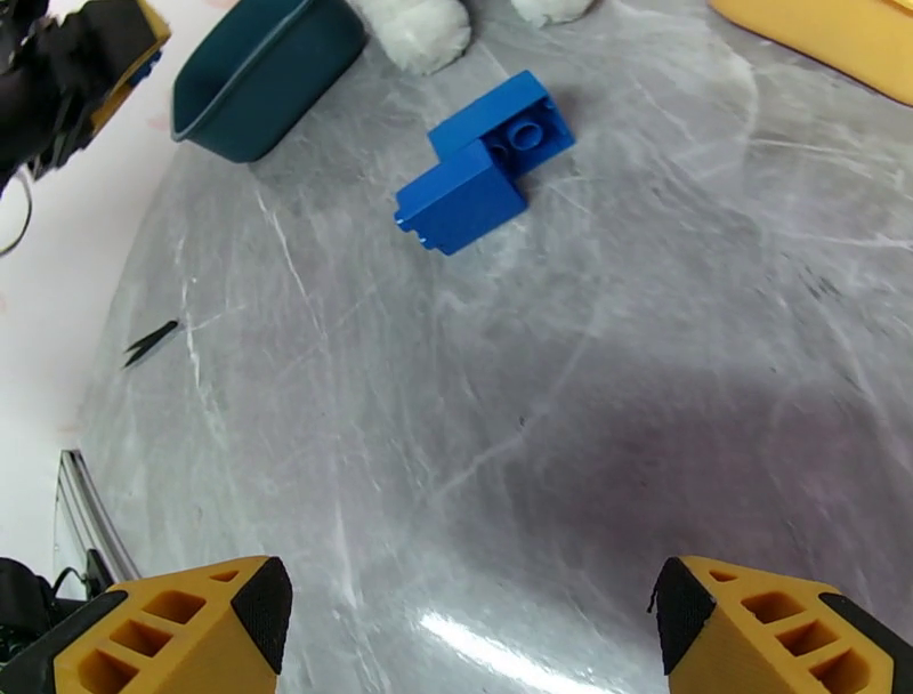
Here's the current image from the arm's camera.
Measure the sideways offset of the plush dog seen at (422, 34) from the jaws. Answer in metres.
left by 0.026
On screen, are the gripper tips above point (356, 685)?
yes
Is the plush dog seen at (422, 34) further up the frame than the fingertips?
yes
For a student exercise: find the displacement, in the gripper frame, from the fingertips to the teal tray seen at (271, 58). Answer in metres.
left by 0.124, up by 0.136 and forward by 0.234
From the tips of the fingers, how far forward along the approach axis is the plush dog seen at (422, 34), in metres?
0.205
